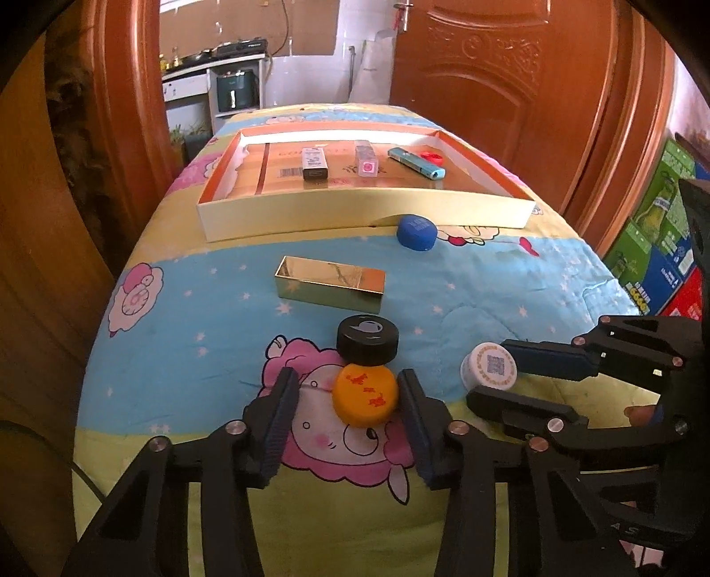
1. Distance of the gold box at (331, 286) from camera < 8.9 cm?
no
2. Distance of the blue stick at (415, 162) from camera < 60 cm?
yes
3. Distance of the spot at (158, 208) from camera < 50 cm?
yes
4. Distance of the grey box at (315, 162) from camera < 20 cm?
no
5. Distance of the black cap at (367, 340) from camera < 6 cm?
no
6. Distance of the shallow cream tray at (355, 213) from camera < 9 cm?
no
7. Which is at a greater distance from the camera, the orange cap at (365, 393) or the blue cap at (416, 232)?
the blue cap
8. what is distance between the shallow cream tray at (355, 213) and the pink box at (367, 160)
9.7 cm
